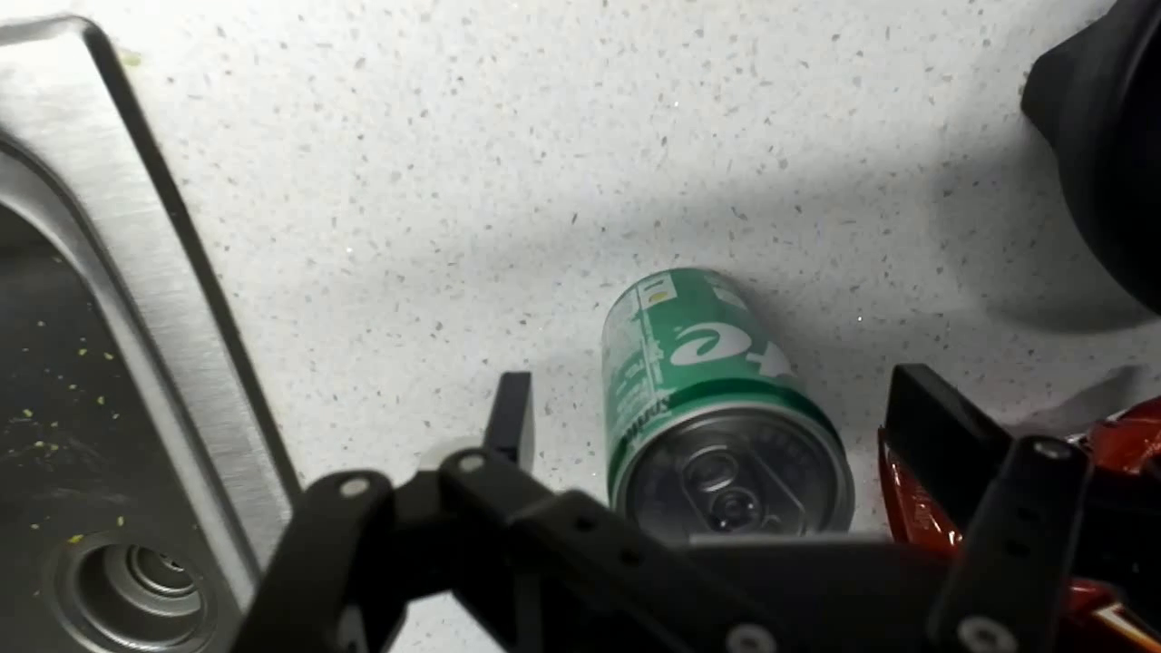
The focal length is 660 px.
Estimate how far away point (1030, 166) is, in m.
0.23
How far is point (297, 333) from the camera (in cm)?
24.7
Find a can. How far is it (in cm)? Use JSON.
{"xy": [723, 445], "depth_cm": 14.4}
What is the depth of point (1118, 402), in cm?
25.5
